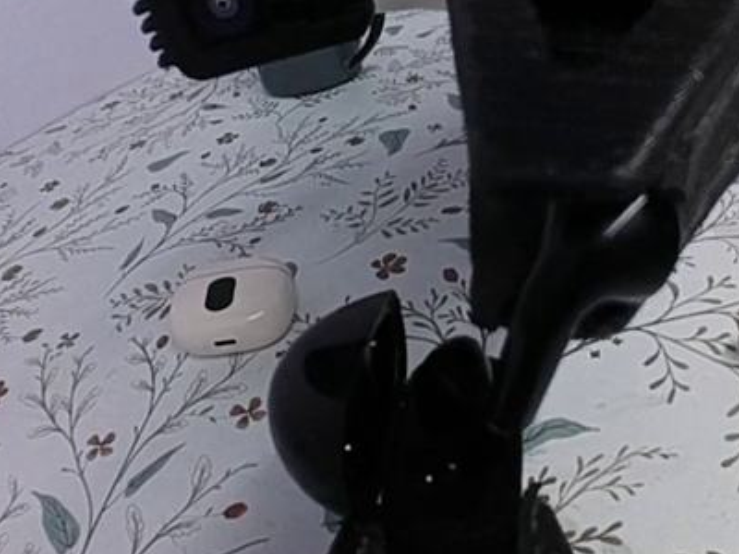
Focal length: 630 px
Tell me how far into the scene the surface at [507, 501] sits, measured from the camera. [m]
0.085 metres.
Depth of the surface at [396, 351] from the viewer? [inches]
4.1 inches.
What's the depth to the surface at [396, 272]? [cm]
27.7 centimetres.
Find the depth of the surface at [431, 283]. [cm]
26.7 centimetres.
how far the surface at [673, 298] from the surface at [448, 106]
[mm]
219 millimetres.
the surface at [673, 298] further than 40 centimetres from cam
No.
